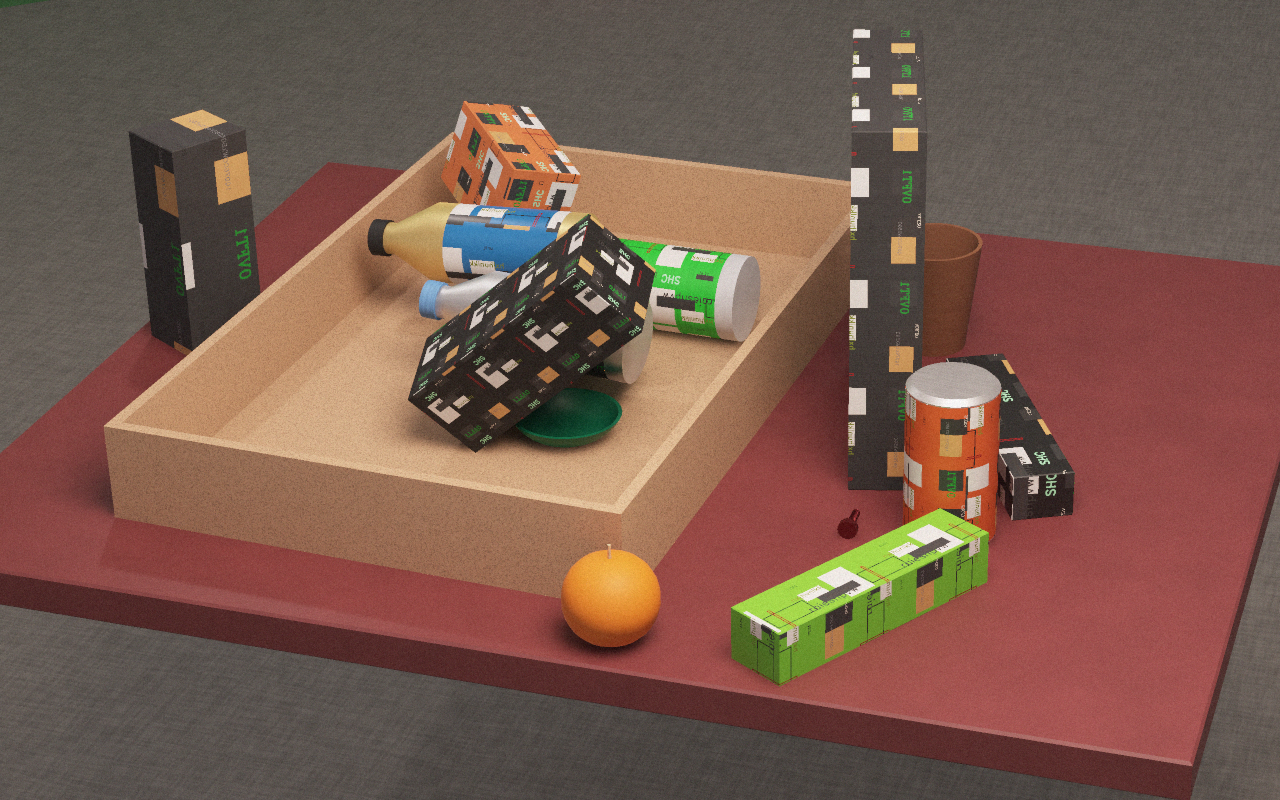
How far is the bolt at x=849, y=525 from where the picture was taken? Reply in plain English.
From the viewpoint of this photo, the bolt at x=849, y=525 is 2.01 m away.
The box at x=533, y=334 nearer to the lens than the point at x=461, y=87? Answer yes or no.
yes
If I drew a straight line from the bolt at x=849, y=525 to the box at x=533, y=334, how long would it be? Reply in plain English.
Going straight from the bolt at x=849, y=525 to the box at x=533, y=334 covers 0.27 m.
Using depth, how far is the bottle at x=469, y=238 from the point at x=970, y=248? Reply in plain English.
Between the bottle at x=469, y=238 and the point at x=970, y=248, the distance is 0.40 m.
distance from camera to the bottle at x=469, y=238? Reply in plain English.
The scene depth at the bottle at x=469, y=238 is 2.26 m.
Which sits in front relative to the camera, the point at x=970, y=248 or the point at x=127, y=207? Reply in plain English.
Weighing the point at x=970, y=248 against the point at x=127, y=207 for camera distance, the nearer is the point at x=970, y=248.
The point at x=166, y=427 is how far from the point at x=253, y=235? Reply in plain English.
The 3D distance between the point at x=253, y=235 and the point at x=166, y=427 comes to 0.25 m.
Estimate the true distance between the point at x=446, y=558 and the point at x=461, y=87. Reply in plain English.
The estimated distance from the point at x=461, y=87 to the point at x=446, y=558 is 2.91 m.
